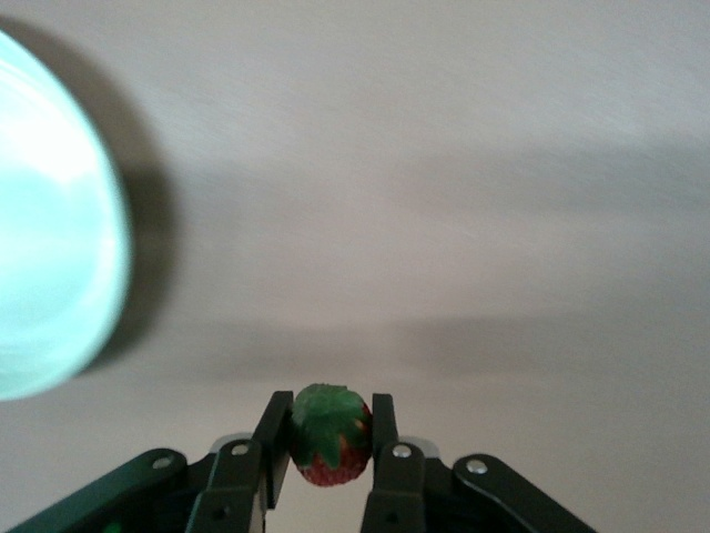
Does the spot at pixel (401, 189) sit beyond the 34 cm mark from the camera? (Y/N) N
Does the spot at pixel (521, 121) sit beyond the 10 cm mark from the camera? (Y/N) Y
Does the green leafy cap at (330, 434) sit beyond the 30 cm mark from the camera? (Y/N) N
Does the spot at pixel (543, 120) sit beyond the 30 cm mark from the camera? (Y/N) N
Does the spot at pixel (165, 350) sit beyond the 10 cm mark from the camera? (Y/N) Y
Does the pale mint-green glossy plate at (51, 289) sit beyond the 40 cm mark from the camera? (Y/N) N
